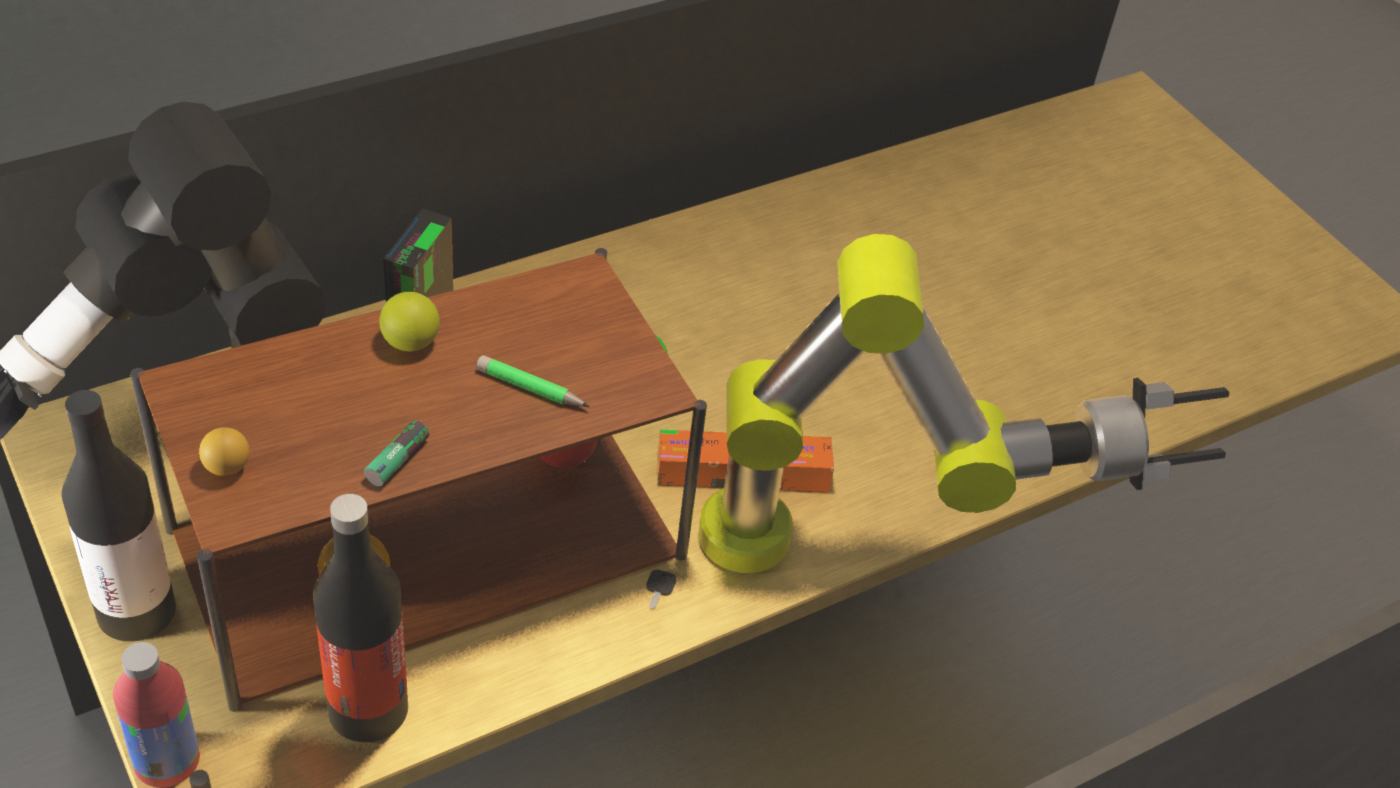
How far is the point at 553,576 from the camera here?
5.766 feet

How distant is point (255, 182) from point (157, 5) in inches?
86.87

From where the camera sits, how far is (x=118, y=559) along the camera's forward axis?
157.5cm

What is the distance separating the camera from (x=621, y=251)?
2.118m

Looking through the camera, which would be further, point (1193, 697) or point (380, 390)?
point (1193, 697)

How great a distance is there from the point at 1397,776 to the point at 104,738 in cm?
170.5

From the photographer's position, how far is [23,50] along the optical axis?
3430 mm

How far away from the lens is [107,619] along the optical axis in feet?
5.395

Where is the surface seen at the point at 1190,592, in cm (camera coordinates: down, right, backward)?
(31.7, 78.3, -272.8)

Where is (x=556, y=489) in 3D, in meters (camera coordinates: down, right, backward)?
(0.103, -0.154, -1.838)

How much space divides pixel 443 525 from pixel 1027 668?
114.8 centimetres

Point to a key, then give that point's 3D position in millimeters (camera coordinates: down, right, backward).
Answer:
(660, 585), at (198, -41, -1764)

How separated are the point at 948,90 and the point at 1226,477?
919mm

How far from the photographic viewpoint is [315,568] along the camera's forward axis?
1739 mm

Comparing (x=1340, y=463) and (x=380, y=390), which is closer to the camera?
(x=380, y=390)

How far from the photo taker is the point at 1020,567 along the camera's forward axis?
8.967 ft

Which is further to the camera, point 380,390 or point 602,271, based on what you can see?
point 602,271

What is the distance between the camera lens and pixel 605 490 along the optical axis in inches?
72.55
